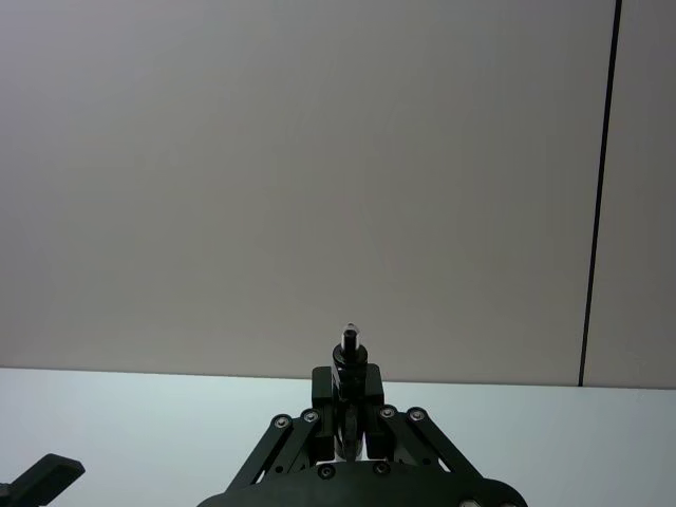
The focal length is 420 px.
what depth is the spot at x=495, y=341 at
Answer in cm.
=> Roughly 50 centimetres from the viewpoint.
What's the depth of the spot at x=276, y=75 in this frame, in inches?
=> It's roughly 16 inches from the lens.
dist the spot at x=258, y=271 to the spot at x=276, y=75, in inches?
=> The distance is about 9 inches.
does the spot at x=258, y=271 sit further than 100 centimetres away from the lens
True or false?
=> False
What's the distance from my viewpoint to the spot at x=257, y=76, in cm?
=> The depth is 41 centimetres.
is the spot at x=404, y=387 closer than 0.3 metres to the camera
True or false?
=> False
